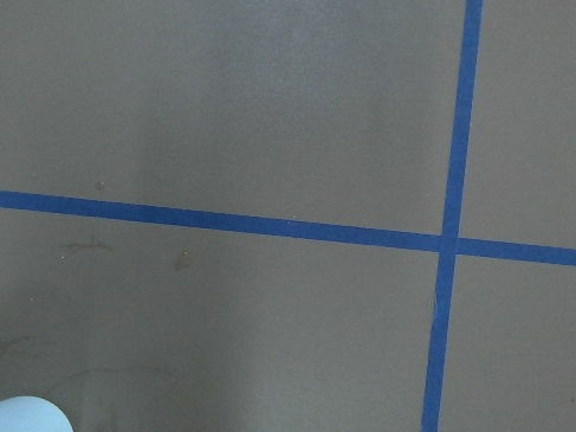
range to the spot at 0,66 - 310 mm
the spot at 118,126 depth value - 314 mm
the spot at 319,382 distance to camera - 317 mm
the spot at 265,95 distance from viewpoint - 320 mm
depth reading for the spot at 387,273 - 322 mm
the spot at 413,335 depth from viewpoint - 322 mm
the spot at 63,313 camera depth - 308 mm
